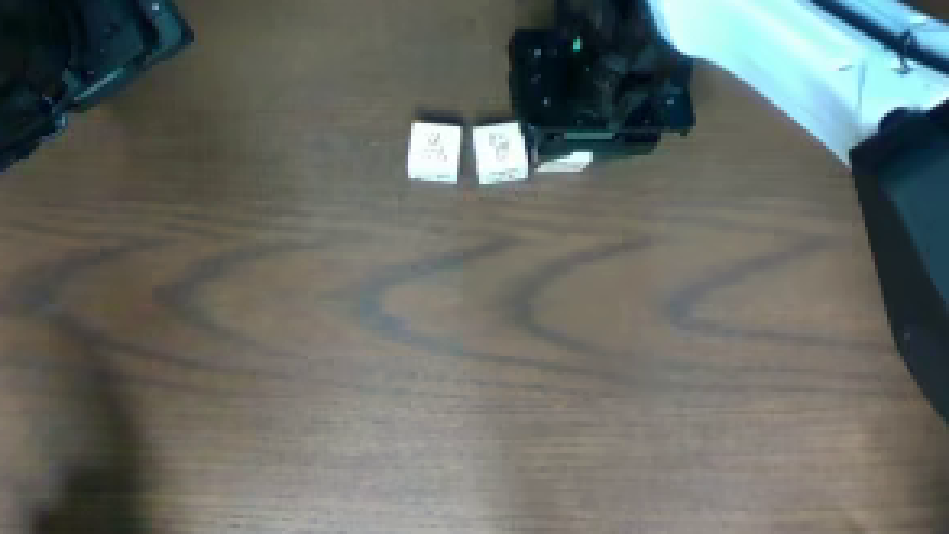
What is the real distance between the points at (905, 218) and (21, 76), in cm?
38.3
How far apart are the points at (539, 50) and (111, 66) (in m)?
0.25
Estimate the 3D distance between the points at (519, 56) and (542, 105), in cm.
3.2
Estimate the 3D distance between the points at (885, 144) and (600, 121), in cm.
33.1
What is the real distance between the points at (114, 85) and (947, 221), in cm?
39.9
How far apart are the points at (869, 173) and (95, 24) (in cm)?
37.5
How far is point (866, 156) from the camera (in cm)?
50.3
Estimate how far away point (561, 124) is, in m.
0.82
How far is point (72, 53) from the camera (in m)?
0.69
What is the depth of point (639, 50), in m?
0.76
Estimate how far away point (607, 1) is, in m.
0.69
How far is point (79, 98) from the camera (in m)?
0.71
